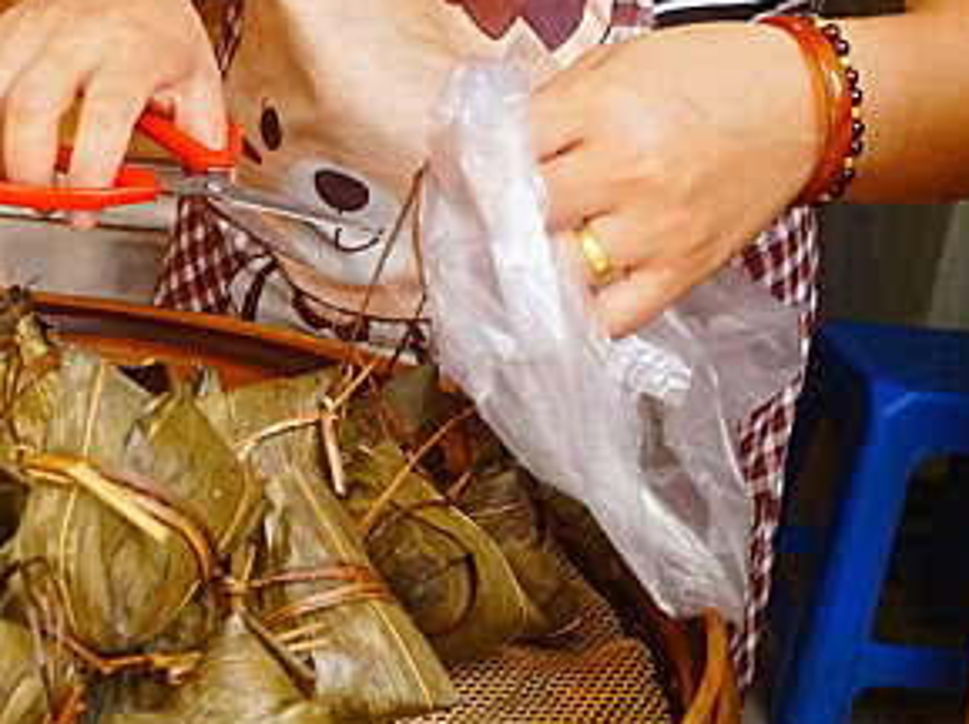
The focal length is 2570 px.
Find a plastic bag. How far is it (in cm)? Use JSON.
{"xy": [595, 377], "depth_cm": 102.9}
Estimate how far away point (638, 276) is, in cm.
102.6
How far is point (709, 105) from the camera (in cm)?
100.0
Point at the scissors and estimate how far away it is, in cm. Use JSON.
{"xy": [152, 179], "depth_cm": 107.5}
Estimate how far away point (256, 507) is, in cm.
104.0
